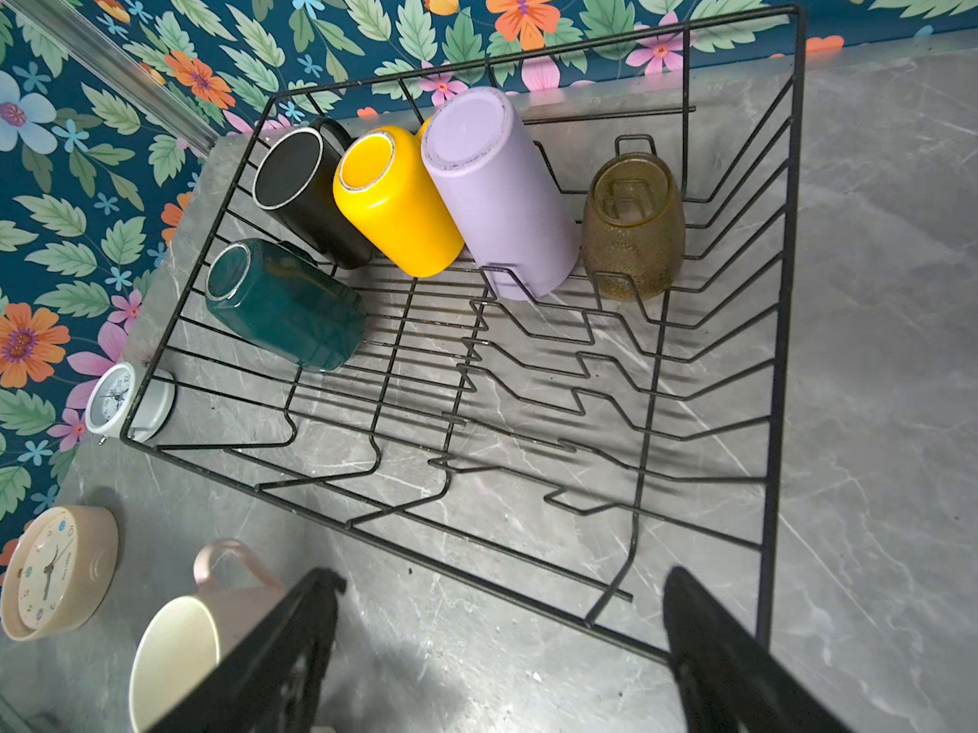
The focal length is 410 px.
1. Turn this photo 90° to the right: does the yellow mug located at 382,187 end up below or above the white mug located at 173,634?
Below.
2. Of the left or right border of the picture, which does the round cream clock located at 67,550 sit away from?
Right.
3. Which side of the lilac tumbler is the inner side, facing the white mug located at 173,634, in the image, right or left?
Left.
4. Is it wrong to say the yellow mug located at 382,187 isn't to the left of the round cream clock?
No.
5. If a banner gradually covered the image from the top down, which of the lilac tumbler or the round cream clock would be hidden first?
The lilac tumbler.
